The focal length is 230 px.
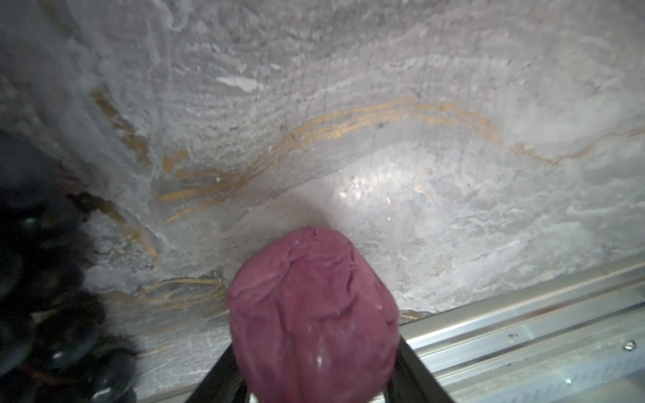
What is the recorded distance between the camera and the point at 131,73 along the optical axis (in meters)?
0.066

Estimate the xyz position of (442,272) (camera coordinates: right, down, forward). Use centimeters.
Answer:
(6.7, 3.2, 11.9)

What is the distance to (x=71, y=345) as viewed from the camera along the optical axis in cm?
8.1

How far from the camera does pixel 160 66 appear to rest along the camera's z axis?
67 millimetres

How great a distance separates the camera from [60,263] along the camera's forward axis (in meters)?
0.071

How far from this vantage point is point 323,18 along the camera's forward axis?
0.069 m

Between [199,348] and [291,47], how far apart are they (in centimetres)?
12.8

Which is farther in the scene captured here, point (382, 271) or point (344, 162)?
point (382, 271)

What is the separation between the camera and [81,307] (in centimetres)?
8.9

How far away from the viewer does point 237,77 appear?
2.80 inches

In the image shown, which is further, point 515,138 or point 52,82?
point 515,138

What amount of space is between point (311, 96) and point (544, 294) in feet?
0.602

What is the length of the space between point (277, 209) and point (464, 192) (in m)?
0.084

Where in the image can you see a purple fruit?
[311, 306]

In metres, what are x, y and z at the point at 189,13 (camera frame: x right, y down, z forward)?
(-0.035, -0.051, 0.064)

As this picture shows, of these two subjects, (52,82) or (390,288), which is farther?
(390,288)

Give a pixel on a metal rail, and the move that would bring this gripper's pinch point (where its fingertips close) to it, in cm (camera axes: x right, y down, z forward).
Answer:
(523, 331), offset (14.4, 2.9, 6.2)

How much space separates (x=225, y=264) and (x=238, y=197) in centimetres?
2.9

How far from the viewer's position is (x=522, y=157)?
0.329ft
